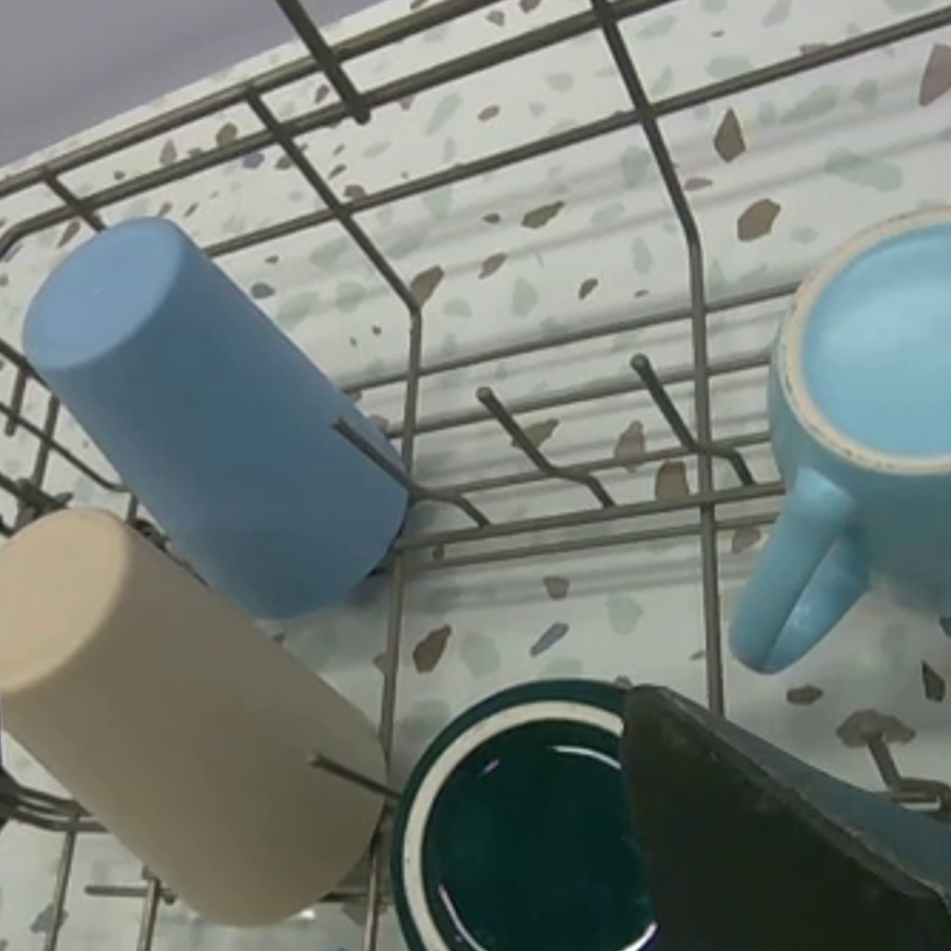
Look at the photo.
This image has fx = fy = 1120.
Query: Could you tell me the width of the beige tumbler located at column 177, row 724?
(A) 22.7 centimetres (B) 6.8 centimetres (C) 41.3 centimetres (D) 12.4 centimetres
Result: B
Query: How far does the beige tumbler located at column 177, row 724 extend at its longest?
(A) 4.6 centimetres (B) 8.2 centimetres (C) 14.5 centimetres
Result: C
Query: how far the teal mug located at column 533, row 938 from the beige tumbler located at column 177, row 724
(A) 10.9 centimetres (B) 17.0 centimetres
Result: A
